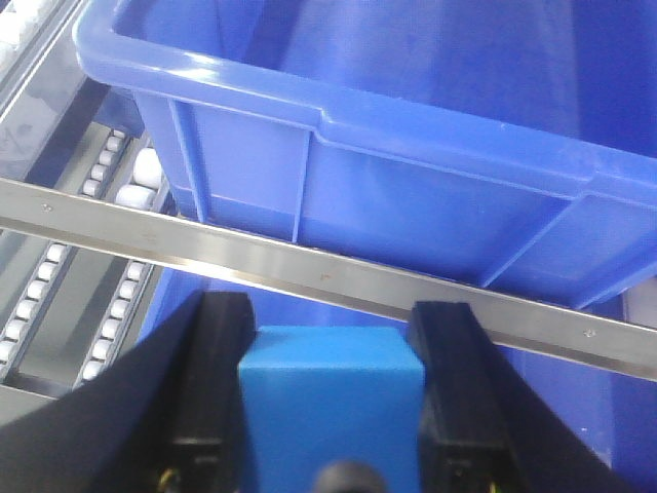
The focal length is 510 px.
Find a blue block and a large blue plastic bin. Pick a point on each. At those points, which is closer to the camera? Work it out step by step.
Blue block: at (332, 394), depth ≈ 9.3 cm
Large blue plastic bin: at (320, 123), depth ≈ 22.1 cm
Comparison: 9.3 < 22.1
Closer: blue block
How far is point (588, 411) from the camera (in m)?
0.835
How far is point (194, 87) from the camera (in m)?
0.221
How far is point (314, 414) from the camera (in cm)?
9.4
